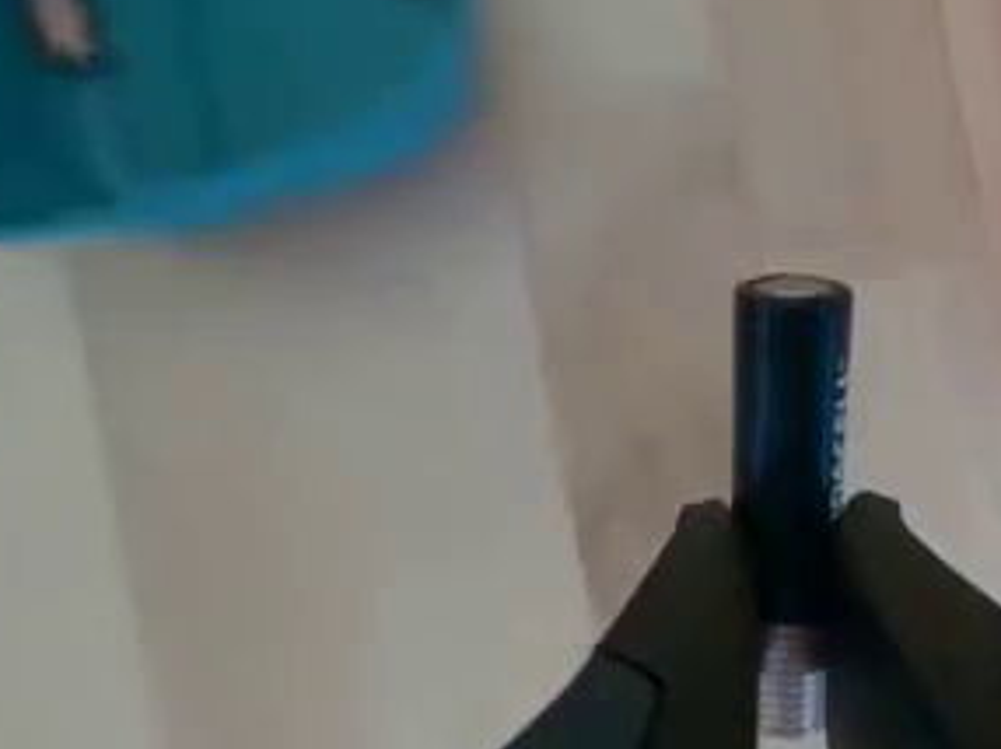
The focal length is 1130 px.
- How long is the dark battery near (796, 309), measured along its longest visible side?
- 2.9 centimetres.
